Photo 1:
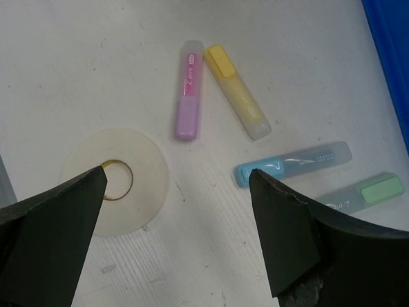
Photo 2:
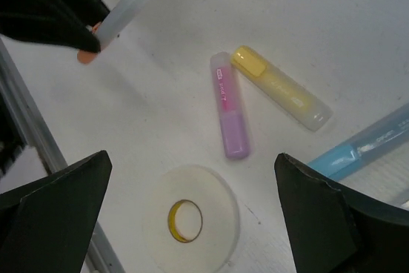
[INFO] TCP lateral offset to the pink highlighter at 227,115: 3 cm to the right
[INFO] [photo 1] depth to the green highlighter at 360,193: 26 cm
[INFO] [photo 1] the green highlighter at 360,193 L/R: right
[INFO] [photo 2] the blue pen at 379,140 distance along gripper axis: 5 cm
